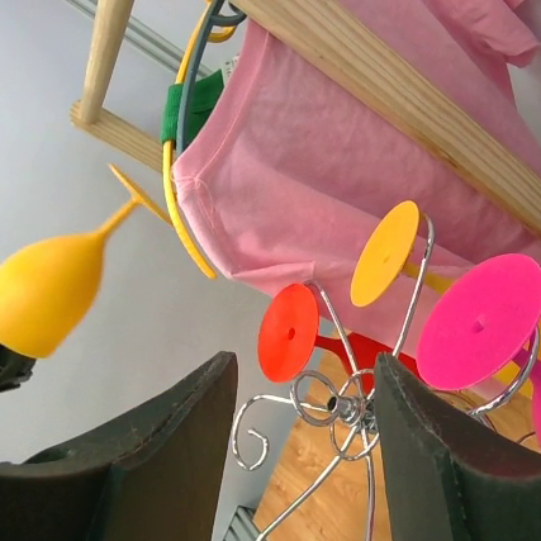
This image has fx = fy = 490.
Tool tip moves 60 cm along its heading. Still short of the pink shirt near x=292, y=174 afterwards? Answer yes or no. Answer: no
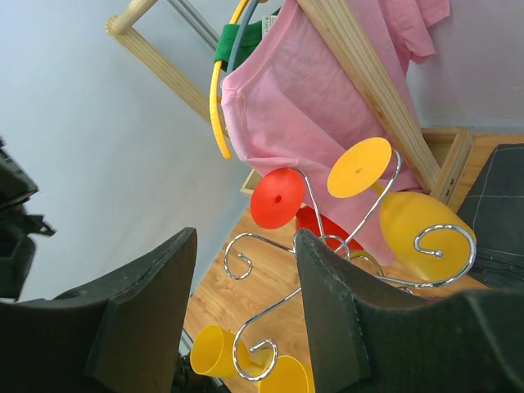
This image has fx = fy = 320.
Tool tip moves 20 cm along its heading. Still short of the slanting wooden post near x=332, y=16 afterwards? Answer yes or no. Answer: yes
